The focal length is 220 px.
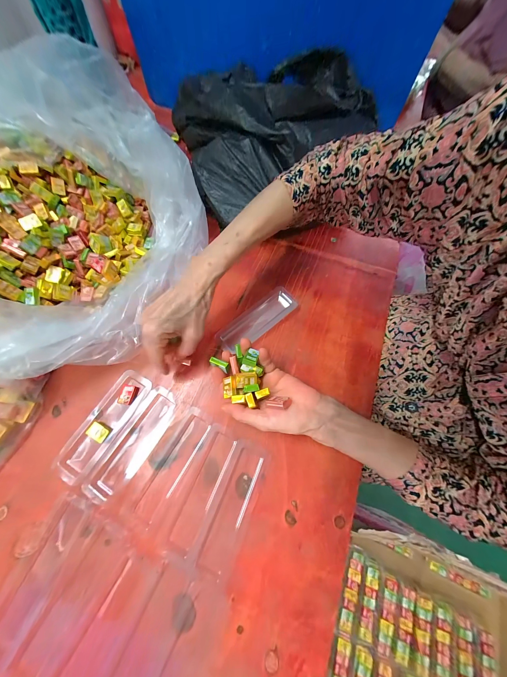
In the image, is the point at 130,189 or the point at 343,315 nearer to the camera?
the point at 343,315

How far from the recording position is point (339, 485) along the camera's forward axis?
0.260m

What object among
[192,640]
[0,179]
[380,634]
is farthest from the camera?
[380,634]

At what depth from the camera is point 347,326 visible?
1.119 feet

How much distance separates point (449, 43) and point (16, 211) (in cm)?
118.4

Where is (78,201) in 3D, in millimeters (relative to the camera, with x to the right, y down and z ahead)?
(-299, -233, 368)

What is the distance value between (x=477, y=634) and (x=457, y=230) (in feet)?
2.610

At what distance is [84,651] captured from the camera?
0.686 feet

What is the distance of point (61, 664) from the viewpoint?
20.6cm

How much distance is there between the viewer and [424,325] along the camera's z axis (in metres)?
0.317

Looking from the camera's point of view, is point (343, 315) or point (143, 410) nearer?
point (143, 410)

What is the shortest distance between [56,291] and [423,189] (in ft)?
1.550

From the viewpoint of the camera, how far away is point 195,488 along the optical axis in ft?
0.849

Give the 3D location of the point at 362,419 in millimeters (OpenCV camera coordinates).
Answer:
(129, 95, 255)

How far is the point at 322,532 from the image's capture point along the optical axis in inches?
9.55

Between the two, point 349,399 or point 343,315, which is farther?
point 343,315

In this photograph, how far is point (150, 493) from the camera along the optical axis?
0.255 meters

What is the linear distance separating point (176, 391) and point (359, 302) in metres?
0.318

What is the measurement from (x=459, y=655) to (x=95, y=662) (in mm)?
687

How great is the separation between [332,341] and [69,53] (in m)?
0.566

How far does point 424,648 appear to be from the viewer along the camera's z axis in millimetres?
433

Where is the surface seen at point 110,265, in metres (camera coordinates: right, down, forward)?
(-0.217, -0.110, 0.327)

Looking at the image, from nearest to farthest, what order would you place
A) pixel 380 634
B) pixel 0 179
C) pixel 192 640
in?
1. pixel 192 640
2. pixel 0 179
3. pixel 380 634
